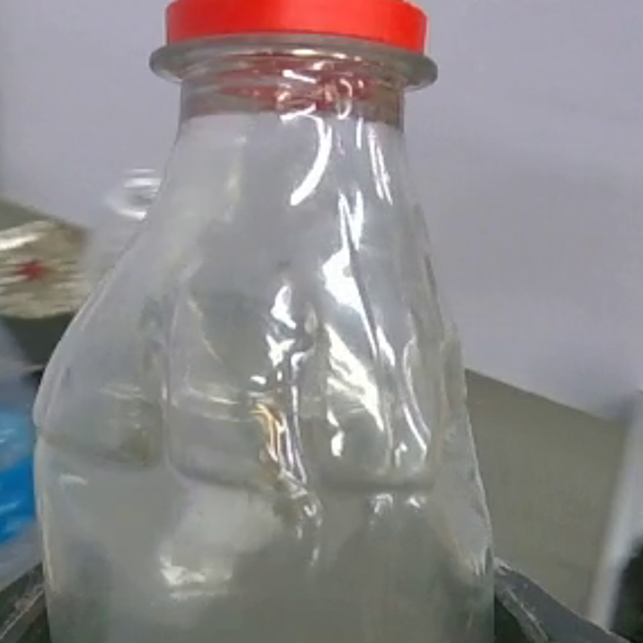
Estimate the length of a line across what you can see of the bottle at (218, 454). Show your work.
Actual size ≈ 4.9 cm
Edges: (39, 467), (469, 437)
Size in the image = sqrt((469 - 39)^2 + (467 - 437)^2) = 431 px
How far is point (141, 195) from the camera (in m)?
0.53
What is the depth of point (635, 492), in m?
0.71
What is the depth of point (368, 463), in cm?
8.9
